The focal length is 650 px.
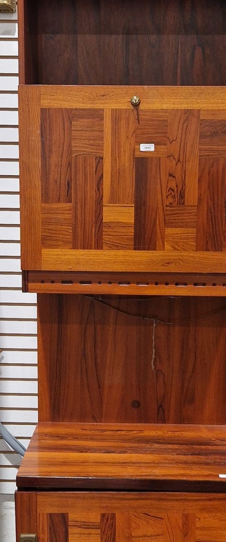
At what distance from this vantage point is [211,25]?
7.15 feet

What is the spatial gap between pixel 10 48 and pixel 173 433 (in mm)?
1504

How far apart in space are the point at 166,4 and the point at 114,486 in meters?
1.55

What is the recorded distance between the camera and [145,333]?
2.31 m

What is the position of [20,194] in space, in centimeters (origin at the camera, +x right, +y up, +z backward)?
(-28, 23, -200)

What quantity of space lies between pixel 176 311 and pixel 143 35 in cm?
93

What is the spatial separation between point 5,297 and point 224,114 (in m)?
1.10

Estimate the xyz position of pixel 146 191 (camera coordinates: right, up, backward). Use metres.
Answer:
(0.10, 0.24, -1.98)

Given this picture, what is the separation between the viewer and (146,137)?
195 centimetres

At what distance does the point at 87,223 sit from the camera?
2.00 metres

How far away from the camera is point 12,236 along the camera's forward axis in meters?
2.50

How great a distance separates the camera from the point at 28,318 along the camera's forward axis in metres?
2.52

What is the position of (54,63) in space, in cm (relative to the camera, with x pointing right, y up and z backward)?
(-20, 69, -223)

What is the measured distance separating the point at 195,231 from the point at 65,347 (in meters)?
0.68

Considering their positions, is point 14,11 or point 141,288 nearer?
point 141,288

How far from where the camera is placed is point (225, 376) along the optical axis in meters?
2.31

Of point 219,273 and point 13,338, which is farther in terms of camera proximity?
point 13,338

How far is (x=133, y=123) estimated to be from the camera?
1.95 m

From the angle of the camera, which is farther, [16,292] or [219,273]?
[16,292]

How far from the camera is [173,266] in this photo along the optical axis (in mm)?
1998

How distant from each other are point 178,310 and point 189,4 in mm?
1016
